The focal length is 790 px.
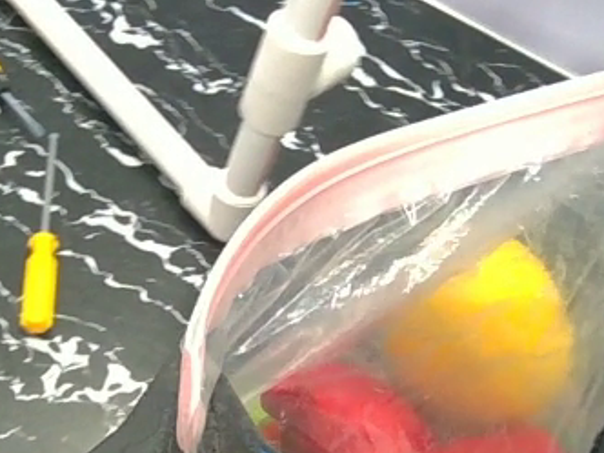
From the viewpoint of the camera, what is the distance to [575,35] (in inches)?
31.01

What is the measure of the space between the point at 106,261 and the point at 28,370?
0.300 feet

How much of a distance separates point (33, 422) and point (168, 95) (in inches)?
11.09

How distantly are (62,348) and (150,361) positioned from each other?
0.172 ft

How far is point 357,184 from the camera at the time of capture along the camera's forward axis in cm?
14.0

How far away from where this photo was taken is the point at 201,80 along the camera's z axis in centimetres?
62.2

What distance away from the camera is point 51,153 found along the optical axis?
53.2 cm

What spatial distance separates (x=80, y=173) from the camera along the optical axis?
1.745 feet

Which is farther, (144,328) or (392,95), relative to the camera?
(392,95)

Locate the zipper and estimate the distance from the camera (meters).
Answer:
(468, 148), 0.156 meters

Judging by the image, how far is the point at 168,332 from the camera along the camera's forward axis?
18.73 inches

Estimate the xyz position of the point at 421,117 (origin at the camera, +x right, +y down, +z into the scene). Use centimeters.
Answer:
(9.4, -8.8, 66.7)

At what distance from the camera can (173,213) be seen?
533 mm

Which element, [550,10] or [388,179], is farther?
[550,10]

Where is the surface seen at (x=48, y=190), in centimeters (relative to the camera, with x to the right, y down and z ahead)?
(-16.9, -2.4, 51.0)

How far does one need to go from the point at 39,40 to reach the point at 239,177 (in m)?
0.234

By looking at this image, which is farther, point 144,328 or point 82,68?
point 82,68

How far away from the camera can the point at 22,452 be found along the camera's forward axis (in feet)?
1.327
